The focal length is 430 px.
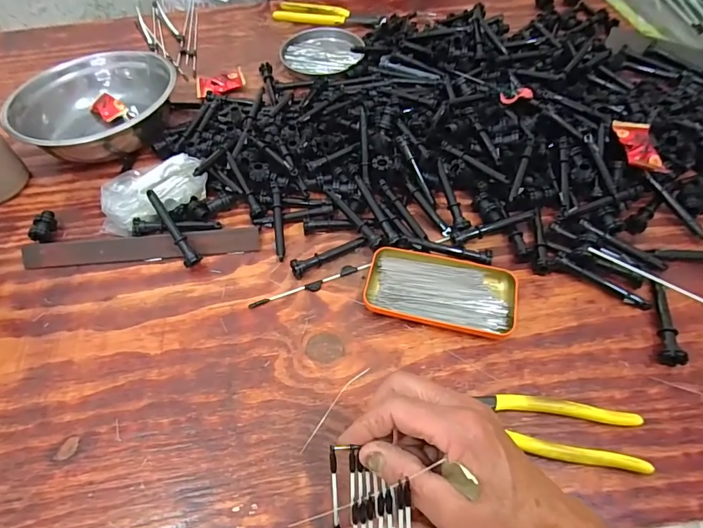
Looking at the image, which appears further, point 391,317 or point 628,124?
point 628,124

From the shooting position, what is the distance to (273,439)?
372 mm

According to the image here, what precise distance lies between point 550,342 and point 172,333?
372 mm

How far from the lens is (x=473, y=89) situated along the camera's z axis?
629 millimetres

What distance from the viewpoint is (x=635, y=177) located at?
52.6cm

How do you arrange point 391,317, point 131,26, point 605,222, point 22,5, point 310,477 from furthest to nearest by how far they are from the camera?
1. point 22,5
2. point 131,26
3. point 605,222
4. point 391,317
5. point 310,477

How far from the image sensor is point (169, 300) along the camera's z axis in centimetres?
45.0

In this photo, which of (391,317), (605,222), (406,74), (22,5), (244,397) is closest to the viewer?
(244,397)

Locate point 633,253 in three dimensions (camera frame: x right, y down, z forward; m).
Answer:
(0.297, -0.011, 0.482)

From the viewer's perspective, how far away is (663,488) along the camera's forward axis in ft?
1.173

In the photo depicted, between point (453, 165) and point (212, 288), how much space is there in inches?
12.41

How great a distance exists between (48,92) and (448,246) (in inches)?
22.76

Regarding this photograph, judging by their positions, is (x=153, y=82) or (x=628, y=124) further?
(x=153, y=82)

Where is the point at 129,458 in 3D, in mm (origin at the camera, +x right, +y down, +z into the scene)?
(-193, 169, 363)

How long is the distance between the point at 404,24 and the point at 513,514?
2.429 ft

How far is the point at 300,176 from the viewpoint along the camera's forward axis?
528 mm

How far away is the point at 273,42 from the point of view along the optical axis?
0.790 meters

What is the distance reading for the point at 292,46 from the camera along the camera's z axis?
74.0 centimetres

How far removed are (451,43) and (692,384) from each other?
0.540 metres

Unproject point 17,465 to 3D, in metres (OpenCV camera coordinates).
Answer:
(-0.292, 0.176, 0.359)

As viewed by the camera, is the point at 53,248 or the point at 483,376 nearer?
the point at 483,376

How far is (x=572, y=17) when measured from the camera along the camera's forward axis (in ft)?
2.545

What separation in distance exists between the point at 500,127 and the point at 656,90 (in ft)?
0.866
